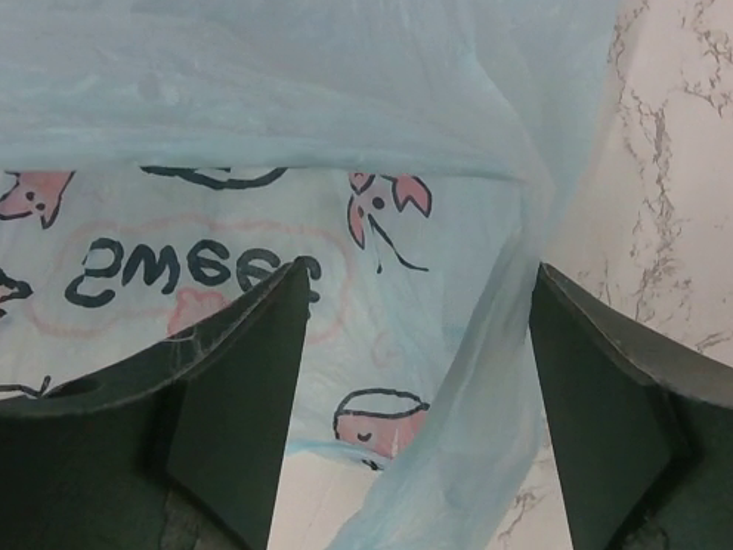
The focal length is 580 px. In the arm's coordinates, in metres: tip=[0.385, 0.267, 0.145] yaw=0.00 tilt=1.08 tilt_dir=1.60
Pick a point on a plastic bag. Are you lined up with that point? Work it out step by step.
Plastic bag: pixel (371, 18)
Spot straight below the gripper: (431, 298)
Error right in the picture ~ -0.029 m
Error up in the picture ~ 0.140 m
Picture right, in the arm's axes = (cos(yaw), sin(yaw)) = (cos(0.00), sin(0.00)) = (1.000, 0.000)
Picture up, in the arm's axes = (-sin(yaw), cos(yaw)) = (0.000, 1.000)
Move = error right * picture right + error up * picture up = -0.029 * (1.000, 0.000) + 0.140 * (0.000, 1.000) = (-0.029, 0.140) m
New position = tip + move = (0.385, 0.267) + (-0.029, 0.140) = (0.356, 0.407) m
Distance to move = sqrt((-0.029)**2 + 0.140**2) = 0.143 m
Lined up (within 0.02 m)? 0.143 >= 0.02, so no
